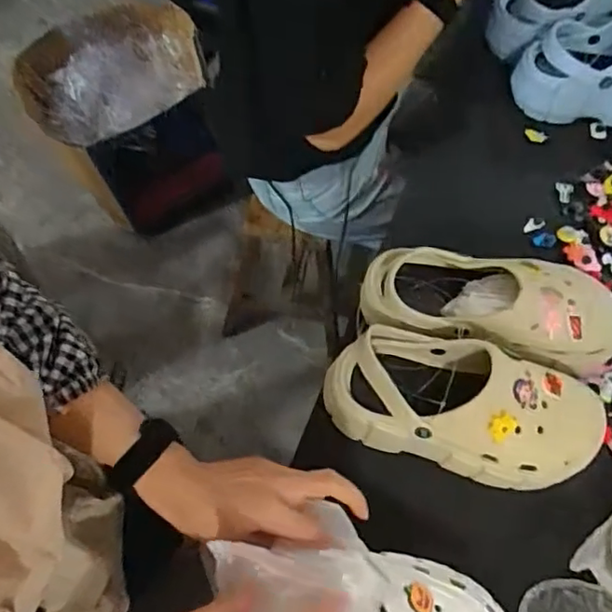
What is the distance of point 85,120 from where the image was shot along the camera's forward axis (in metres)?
1.224

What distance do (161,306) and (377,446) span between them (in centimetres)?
100.7

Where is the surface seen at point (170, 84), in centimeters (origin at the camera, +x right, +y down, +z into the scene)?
(-29.2, -47.5, 125.8)

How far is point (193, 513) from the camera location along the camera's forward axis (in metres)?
0.433

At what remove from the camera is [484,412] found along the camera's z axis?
52.5 centimetres

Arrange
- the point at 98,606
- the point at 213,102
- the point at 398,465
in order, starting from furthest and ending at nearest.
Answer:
the point at 213,102
the point at 398,465
the point at 98,606

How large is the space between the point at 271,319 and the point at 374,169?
1.889 ft

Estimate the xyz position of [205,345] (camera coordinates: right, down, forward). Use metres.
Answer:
(-0.249, 0.097, 1.436)

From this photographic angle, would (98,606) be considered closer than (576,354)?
Yes

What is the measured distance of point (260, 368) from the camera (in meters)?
1.455

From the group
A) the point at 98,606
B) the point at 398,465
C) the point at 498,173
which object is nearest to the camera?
the point at 98,606

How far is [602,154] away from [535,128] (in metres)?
0.092

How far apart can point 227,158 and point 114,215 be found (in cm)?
39.8

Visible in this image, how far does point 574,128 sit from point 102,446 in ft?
2.309

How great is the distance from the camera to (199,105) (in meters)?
1.221

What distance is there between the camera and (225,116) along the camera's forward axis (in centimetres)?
122.0

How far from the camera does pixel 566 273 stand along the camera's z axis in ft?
2.029

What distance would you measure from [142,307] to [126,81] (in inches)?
21.21

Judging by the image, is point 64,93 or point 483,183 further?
point 64,93

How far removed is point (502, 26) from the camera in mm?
787

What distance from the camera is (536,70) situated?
29.69 inches

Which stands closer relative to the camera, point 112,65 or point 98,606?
point 98,606

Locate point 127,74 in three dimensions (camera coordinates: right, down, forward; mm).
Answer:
(-381, -492, 1247)
